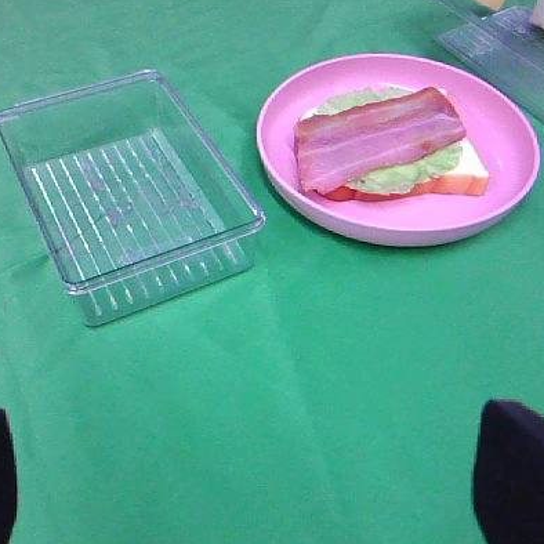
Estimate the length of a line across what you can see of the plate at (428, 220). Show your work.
Real span ≈ 20.8 cm
Opposite edges: (258, 149), (539, 149)
Span in the image = 539 − 258 = 281 px
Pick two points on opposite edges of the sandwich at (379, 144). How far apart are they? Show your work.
Real span ≈ 13.5 cm
Opposite edges: (295, 149), (469, 139)
Span in the image = √((469 − 295)² + (149 − 139)²) = 174 px
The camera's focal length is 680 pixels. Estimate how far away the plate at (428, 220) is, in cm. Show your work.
Distance = focal length × real span ÷ span in the image = 680 × 20.8 ÷ 281 = 50.3 cm
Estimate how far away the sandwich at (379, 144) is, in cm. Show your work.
Distance = focal length × real span ÷ span in the image = 680 × 13.5 ÷ 174 = 52.8 cm
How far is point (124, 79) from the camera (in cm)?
53.5
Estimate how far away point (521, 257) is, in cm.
48.1
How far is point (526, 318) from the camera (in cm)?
44.6
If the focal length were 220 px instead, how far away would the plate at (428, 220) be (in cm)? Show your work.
Distance = focal length × real span ÷ span in the image = 220 × 20.8 ÷ 281 = 16.3 cm
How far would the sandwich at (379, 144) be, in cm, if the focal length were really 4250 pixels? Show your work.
Distance = focal length × real span ÷ span in the image = 4250 × 13.5 ÷ 174 = 329.7 cm
